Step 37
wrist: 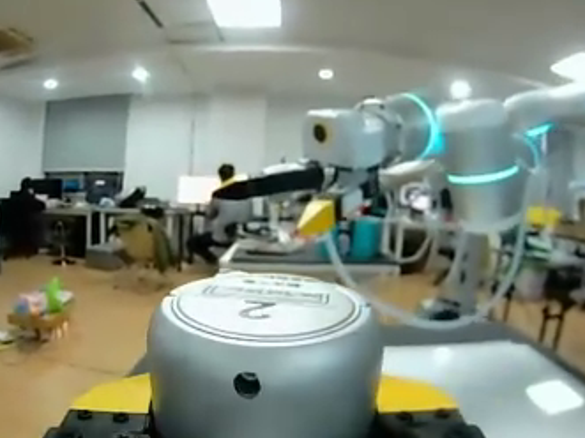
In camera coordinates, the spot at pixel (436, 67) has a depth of 385 centimeters.
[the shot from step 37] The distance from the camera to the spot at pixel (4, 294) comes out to 269 centimeters.
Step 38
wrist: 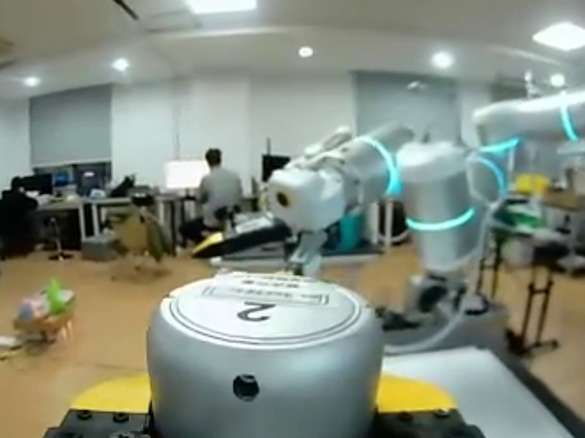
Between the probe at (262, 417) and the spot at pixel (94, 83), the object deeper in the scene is the spot at pixel (94, 83).
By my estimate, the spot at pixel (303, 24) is 355 centimeters from the camera.
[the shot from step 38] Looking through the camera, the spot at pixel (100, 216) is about 460 centimeters away.
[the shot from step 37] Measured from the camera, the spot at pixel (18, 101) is 429 centimeters away.
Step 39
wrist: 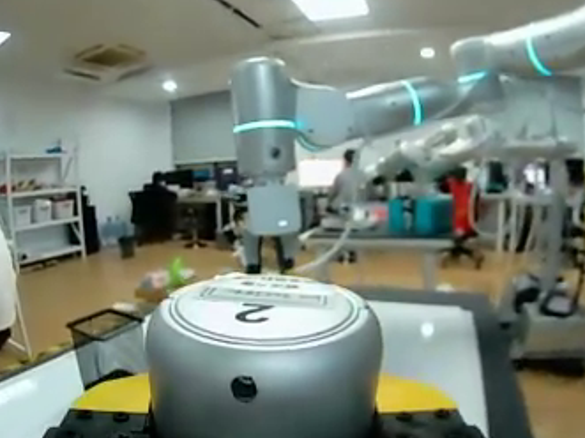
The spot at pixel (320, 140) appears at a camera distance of 61 centimeters.
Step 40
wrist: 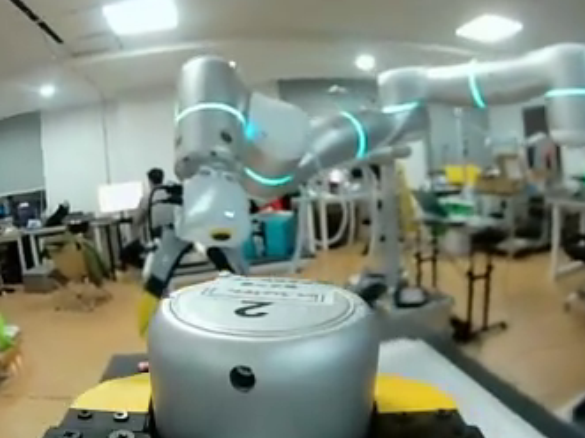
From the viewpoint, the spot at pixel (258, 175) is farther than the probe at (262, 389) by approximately 52 centimeters.
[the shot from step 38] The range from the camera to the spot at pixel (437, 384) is 55 centimeters.
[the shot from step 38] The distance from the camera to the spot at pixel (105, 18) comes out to 287 centimeters.
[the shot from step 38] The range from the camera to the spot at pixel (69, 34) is 300 centimeters.
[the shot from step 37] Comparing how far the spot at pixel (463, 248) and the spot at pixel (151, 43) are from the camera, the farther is the spot at pixel (151, 43).
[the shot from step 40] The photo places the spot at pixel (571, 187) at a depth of 281 centimeters.
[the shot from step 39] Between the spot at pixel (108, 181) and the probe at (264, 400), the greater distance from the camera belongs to the spot at pixel (108, 181).
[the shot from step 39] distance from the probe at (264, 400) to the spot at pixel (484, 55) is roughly 79 centimeters
